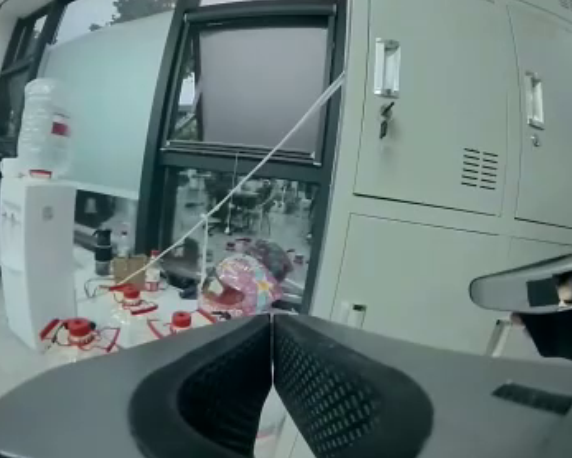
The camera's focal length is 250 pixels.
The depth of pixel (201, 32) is 1180 mm.
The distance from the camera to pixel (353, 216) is 398 mm.
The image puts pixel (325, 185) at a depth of 1138 mm.
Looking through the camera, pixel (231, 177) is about 1283 mm away.
